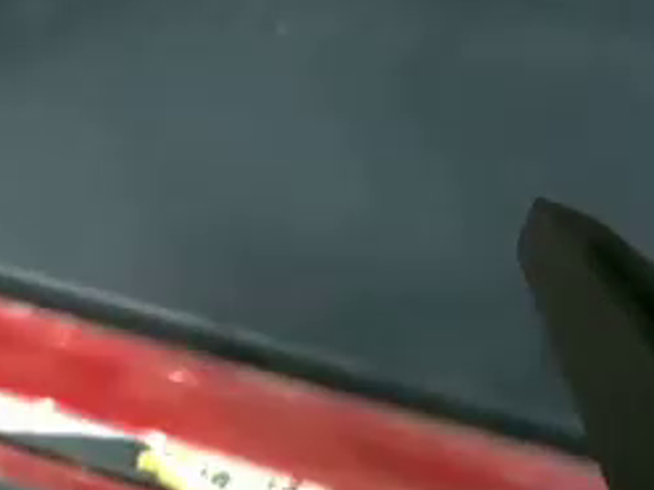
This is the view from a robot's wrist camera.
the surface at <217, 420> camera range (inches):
10.3
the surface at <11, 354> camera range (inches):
10.3
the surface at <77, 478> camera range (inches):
25.5
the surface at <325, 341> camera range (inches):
9.9
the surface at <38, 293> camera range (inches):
9.9
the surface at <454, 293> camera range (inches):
10.2
